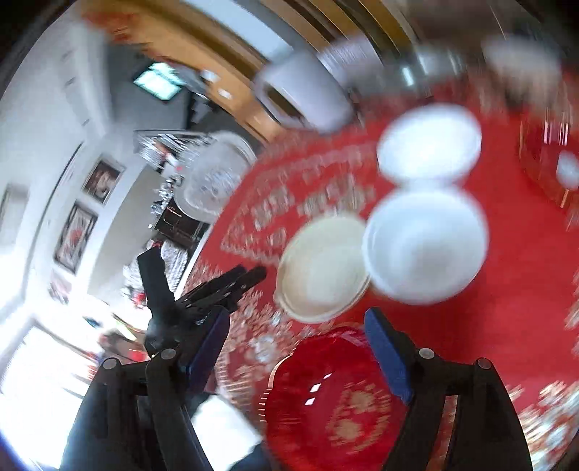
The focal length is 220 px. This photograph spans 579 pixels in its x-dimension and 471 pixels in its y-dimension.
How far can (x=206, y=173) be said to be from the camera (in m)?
1.049

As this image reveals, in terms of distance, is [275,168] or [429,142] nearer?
[429,142]

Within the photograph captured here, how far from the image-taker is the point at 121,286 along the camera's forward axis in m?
3.380

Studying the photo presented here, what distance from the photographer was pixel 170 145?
2568 millimetres

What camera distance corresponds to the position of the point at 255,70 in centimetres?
95.8

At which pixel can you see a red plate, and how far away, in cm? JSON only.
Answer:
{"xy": [326, 391], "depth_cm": 22.2}

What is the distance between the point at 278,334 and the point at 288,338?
26mm

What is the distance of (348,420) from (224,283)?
9.96 inches

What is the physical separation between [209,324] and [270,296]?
301mm

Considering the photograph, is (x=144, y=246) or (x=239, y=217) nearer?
(x=239, y=217)

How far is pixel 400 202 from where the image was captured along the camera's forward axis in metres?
0.238

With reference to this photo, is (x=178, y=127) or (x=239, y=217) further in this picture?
(x=178, y=127)

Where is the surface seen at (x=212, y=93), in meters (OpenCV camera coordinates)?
(-0.552, -1.036, 1.141)

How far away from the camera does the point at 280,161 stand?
67.2 centimetres

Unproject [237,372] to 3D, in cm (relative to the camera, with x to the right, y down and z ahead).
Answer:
(-10.6, 22.5, 35.3)

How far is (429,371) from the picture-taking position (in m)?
0.060

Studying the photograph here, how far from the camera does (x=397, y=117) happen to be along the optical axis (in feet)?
1.155

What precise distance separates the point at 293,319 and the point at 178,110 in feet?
16.836
